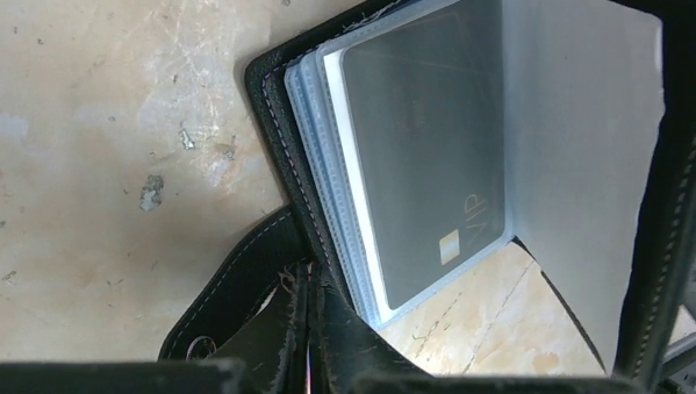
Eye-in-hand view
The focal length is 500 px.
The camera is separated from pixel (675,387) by 15 in.
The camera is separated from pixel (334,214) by 5 in.
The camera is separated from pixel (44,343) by 4 in.
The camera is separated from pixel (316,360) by 3 in.
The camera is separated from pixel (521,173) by 6 in.
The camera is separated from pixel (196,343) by 5 in.
